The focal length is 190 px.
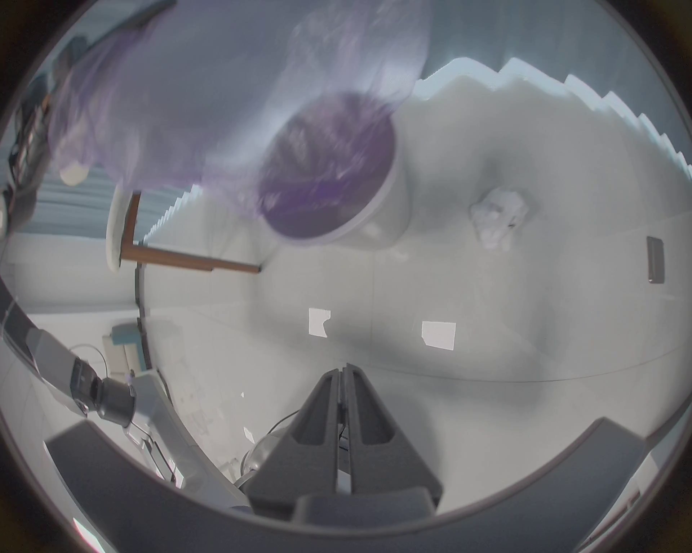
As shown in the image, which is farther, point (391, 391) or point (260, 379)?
point (260, 379)

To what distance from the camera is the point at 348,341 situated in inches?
18.28

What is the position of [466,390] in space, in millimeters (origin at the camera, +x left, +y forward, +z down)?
(-265, 330, 246)

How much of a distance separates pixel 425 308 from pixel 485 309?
0.416 ft

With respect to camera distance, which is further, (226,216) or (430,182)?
(226,216)

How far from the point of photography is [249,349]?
2.129ft

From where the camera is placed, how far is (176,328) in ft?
3.61

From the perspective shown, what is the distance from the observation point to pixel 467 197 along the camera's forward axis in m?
0.34

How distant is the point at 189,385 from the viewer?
1045mm

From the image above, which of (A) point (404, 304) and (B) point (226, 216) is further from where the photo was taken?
(B) point (226, 216)

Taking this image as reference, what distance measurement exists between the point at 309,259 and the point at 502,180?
0.51 metres

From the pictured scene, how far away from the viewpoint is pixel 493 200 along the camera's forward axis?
11.29 inches

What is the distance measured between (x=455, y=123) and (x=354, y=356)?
2.097 ft

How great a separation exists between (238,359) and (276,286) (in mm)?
414

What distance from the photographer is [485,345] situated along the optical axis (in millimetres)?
320

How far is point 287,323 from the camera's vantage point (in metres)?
0.56

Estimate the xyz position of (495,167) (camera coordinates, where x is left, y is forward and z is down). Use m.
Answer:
(-0.328, 0.305, -0.245)

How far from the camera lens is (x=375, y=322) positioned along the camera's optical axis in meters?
0.43

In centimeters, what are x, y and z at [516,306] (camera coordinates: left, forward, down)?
(-34.3, 29.4, 5.6)

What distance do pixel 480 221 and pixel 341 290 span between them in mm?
347

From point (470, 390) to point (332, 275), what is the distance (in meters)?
0.43
